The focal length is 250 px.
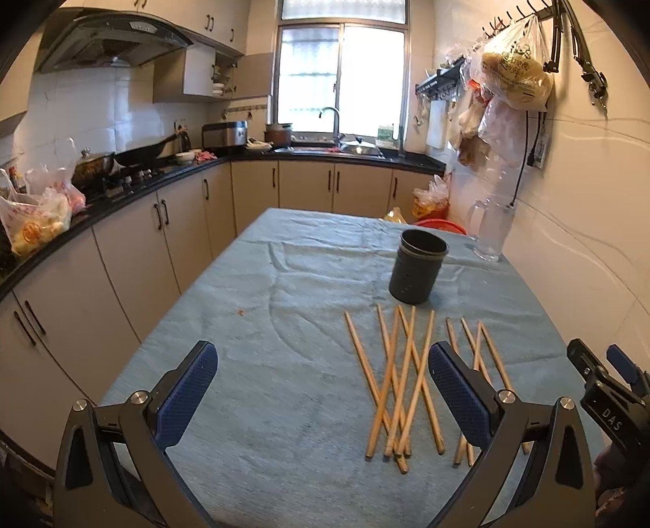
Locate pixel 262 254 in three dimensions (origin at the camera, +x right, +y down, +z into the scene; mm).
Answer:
(-124, -33, 497)

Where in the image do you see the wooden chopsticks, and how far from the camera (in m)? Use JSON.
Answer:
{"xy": [400, 382], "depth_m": 0.262}

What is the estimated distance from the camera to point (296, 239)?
1.851 ft

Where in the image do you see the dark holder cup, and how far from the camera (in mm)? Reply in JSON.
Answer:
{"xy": [419, 272], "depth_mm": 361}

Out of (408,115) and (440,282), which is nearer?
(440,282)

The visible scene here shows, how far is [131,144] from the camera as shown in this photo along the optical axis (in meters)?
1.10

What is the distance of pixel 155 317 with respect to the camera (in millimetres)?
1006

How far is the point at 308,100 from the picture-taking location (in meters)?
1.85

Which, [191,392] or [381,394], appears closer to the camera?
[191,392]

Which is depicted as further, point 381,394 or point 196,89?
point 196,89

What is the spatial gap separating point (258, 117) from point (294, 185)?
2.908ft

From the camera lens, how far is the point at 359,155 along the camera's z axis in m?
1.52

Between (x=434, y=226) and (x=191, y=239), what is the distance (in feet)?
4.20

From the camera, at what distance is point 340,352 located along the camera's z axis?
303mm

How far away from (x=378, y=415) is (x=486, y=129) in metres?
0.88

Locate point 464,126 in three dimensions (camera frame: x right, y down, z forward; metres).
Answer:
(0.623, -0.637, 0.840)

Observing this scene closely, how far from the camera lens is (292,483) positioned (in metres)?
0.16

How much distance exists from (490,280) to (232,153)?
5.585 feet

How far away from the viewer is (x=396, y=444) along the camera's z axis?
0.19 m
